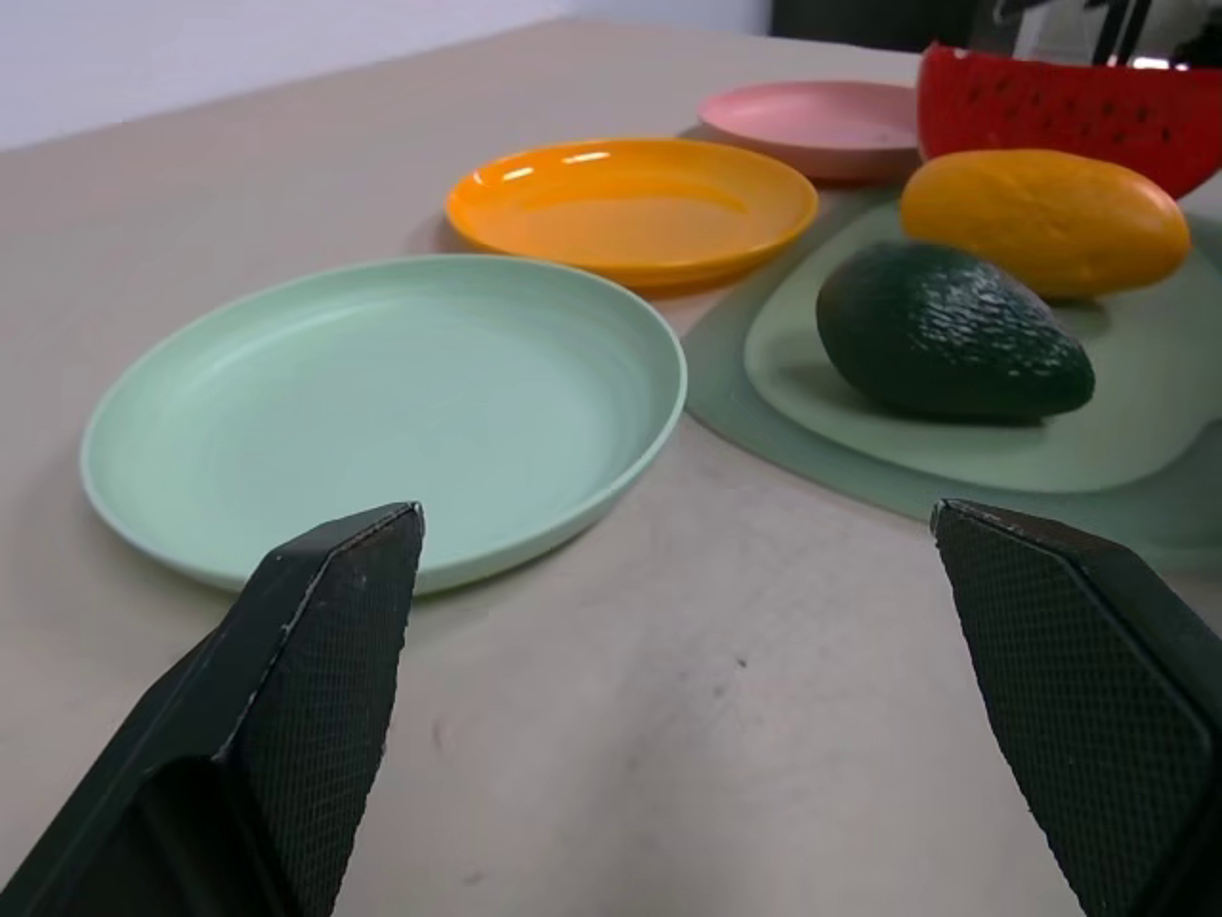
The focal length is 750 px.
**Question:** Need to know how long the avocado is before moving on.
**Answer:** around 82 mm

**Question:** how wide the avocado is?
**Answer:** around 53 mm

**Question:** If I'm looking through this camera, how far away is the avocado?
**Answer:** around 229 mm

